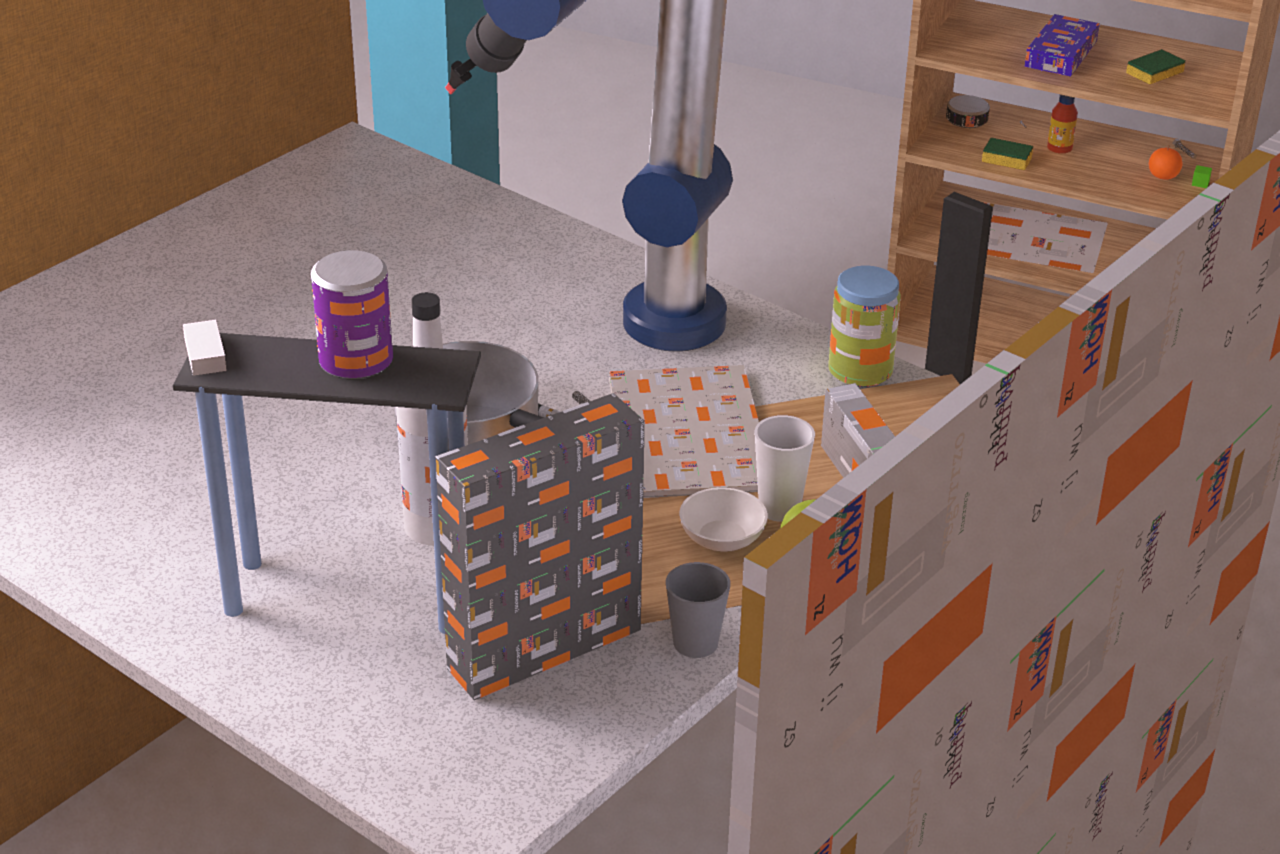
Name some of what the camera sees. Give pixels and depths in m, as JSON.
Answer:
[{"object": "cup", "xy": [697, 607], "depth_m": 2.151}, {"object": "bowl", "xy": [723, 518], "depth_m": 2.388}]

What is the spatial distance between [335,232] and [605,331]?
45.0 centimetres

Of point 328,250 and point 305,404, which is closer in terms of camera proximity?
point 305,404

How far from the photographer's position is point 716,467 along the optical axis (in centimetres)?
245.9

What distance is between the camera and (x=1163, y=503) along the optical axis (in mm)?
2089

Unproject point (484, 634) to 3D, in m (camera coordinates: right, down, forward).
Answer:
(-0.156, 0.208, 2.103)

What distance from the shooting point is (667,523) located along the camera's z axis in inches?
93.99

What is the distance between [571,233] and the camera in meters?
2.92

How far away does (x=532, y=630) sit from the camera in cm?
214.0

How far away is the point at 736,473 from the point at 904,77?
297.7 cm

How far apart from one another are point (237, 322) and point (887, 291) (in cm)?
84.0

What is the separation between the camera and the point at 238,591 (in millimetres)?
2233

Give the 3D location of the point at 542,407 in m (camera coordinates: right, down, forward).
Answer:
(-0.118, -0.024, 2.548)

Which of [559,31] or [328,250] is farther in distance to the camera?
[559,31]

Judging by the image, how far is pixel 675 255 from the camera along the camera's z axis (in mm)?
2623

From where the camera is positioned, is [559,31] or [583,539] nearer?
[583,539]

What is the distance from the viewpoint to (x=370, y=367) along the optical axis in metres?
2.08

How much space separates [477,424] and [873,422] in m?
0.45
